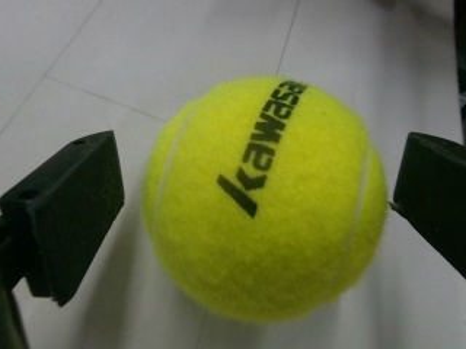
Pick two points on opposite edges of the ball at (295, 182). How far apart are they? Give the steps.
True size ~ 5.6 cm
Endpoints: (155, 248), (373, 147)
Size in pixels = sqrt((373 - 155)**2 + (248 - 147)**2) = 240 px
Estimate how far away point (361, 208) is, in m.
0.068
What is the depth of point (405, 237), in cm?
13.8
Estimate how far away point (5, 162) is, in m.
0.112
